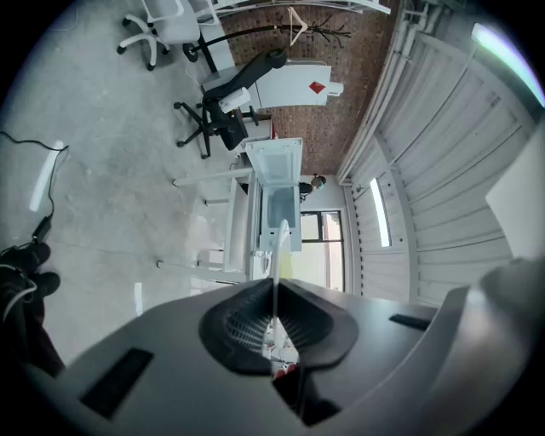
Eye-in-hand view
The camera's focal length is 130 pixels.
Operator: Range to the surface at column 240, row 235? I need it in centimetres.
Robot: 93.1 centimetres
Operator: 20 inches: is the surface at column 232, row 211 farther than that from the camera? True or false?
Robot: True
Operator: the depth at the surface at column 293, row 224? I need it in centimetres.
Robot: 74.1 centimetres
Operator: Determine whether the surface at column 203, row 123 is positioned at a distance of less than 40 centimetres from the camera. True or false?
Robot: False
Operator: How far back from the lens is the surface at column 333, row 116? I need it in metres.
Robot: 1.881 metres
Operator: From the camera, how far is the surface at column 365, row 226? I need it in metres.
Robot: 2.708 metres
